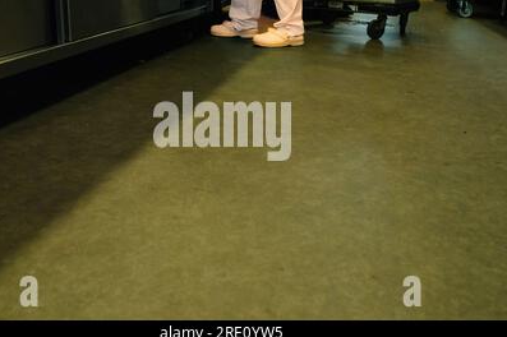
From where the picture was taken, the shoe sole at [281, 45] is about 4.63 meters away.
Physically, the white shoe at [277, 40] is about 0.26 meters in length.
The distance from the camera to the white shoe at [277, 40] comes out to 4.59 meters.
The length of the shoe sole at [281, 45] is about 0.26 meters.
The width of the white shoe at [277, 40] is 0.10 meters.
